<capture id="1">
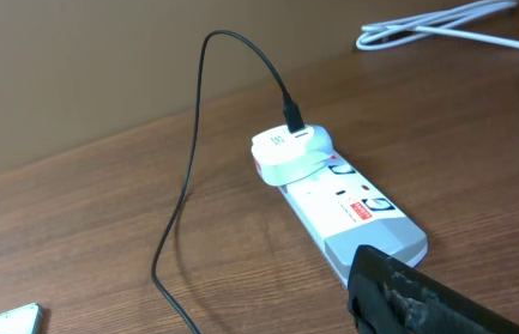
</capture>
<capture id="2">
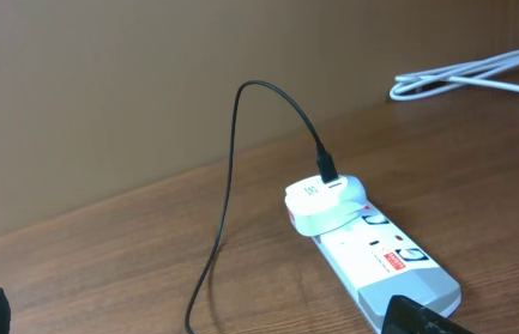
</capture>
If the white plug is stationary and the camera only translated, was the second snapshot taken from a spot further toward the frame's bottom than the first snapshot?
no
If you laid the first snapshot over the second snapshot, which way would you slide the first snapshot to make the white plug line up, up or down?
down
